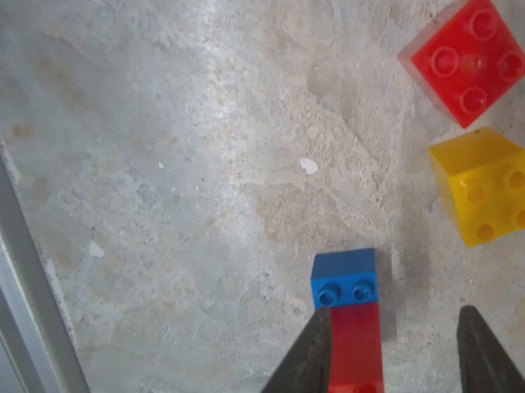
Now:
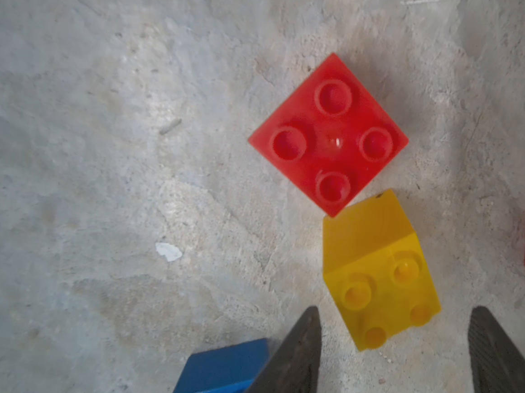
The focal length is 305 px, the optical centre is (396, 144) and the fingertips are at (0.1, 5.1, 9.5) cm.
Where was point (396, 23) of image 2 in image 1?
out of view
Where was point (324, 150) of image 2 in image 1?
[466, 70]
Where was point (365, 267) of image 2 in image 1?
[484, 174]
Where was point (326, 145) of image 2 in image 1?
[469, 65]
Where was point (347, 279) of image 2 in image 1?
[472, 180]
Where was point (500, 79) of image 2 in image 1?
out of view
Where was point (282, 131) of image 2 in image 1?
[442, 50]
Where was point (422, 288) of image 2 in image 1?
out of view
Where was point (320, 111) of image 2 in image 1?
[472, 35]
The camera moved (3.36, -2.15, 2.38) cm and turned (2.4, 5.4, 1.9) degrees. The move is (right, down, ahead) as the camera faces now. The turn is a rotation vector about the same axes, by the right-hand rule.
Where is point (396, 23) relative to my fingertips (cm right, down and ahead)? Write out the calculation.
Match in image 1: out of view, so can't triangulate
Estimated depth ≈ 11.8 cm
Right of the camera ≈ 0.0 cm
Down from the camera ≈ -4.4 cm
Offset = (right, down, depth) - fingertips = (0.0, -4.4, 11.8) - (0.1, 5.1, 9.5) = (-0.1, -9.5, 2.3) cm
Is that point where the fingertips would close? no
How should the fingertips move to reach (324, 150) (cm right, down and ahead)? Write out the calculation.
Match in image 1: (466, 70)
Lens distortion: small
Without the rotation = (466, 70) rotated by (-2.4, -5.4, -1.9) degrees = (434, 83)
Shift in x = 434 - 324 = 110 px
Pixels from centre = 434 - 396 = 38 px
Depth = (focal length × move right - pixels from centre × move ahead) / shift = (305 × 3.36 - 38 × 2.38) / 110 = (1024.8 - 90.44) / 110 = 934.36 / 110 = 8.5 cm
Right of the camera = (x - centre x) × depth / focal length = (324 - 396) × 8.5 / 305 = -2.0 cm
Down from the camera = (y - centre y) × depth / focal length = (150 - 144) × 8.5 / 305 = 0.2 cm
Offset = (right, down, depth) - fingertips = (-2.0, 0.2, 8.5) - (0.1, 5.1, 9.5) = (-2.1, -4.9, -1.0) cm
Is that point where the fingertips would close? no
